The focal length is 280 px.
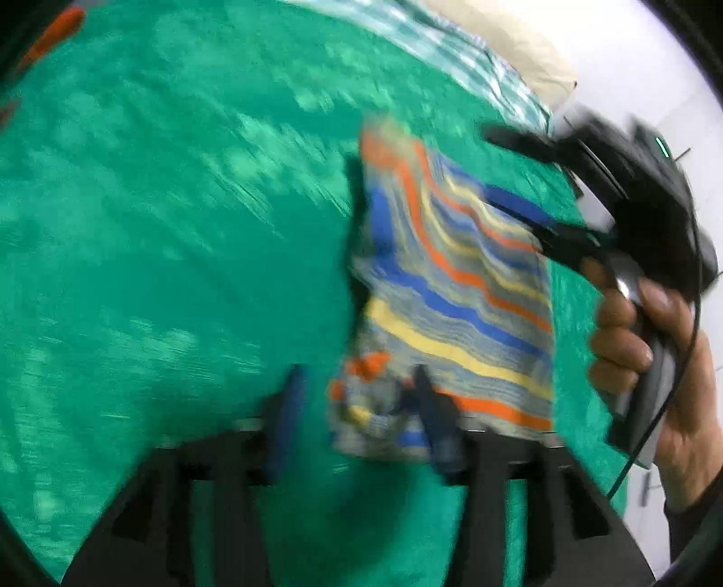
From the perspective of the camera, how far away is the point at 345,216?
0.635 ft

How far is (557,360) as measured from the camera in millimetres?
267

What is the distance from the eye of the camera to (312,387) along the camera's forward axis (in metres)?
0.140

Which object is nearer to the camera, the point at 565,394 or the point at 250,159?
the point at 250,159

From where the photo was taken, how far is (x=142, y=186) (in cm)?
12.6

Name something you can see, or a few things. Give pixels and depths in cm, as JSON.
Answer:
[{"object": "green patterned bedcover", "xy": [181, 226], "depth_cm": 13.3}]

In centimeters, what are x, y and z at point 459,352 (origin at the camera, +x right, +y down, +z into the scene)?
(6.5, 3.4, 17.0)

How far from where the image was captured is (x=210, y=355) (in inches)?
4.76

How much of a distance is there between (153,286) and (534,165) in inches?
33.85

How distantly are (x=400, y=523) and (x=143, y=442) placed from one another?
0.149 meters

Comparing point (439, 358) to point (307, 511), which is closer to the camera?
point (307, 511)

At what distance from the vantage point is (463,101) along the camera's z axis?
547mm

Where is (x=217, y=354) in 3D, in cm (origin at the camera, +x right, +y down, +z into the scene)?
(-6.9, 2.7, 12.3)

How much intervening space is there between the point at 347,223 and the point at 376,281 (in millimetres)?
54

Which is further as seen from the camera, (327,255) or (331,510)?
(327,255)

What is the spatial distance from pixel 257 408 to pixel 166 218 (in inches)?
4.66

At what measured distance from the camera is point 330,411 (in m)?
0.139

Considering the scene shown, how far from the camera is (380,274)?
6.58 inches
